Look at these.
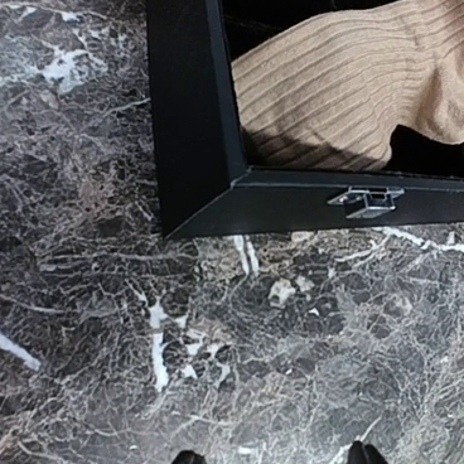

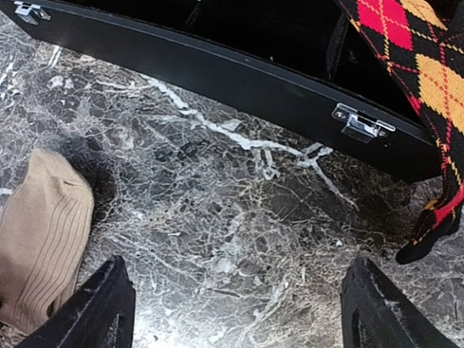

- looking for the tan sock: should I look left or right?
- Left
